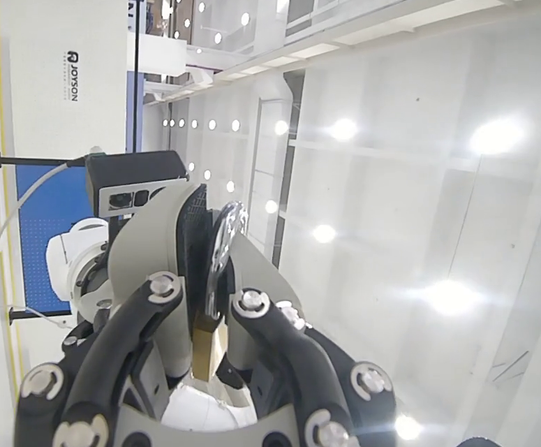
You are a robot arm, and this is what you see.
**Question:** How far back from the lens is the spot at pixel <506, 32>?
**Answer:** About 317.0 centimetres

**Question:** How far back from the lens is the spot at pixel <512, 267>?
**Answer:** About 332.1 centimetres

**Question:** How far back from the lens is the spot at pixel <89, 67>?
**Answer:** About 243.1 centimetres

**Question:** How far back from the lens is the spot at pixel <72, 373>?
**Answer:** About 7.1 centimetres

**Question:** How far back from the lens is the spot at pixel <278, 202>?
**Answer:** About 573.1 centimetres

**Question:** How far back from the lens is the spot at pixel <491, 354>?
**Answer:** About 350.3 centimetres

